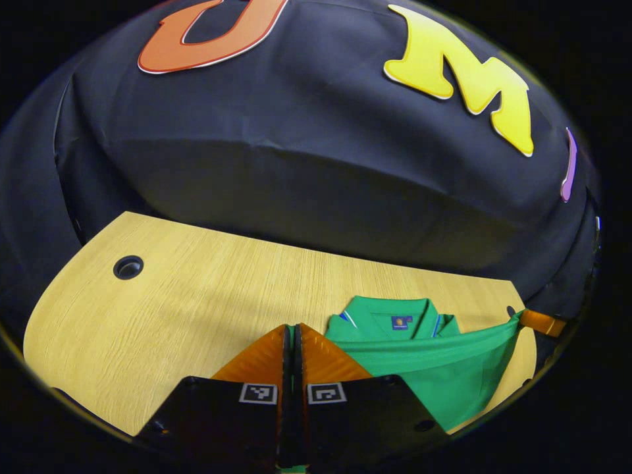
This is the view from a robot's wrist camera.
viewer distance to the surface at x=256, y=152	256 mm.
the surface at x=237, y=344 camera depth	194 mm.
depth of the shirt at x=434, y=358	204 mm.
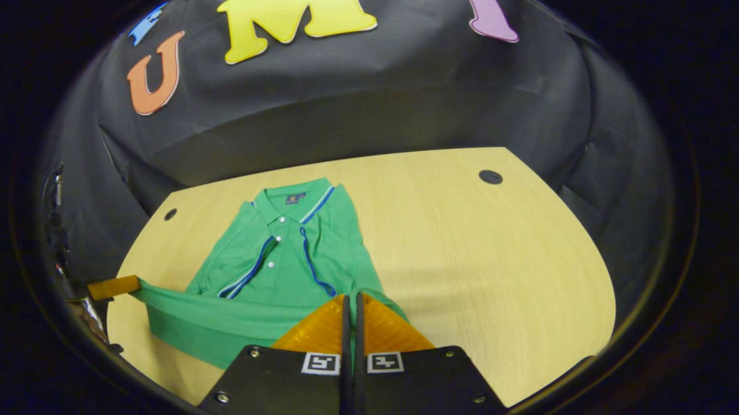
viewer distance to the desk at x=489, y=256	259 mm.
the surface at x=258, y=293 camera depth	244 mm.
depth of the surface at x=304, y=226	338 mm.
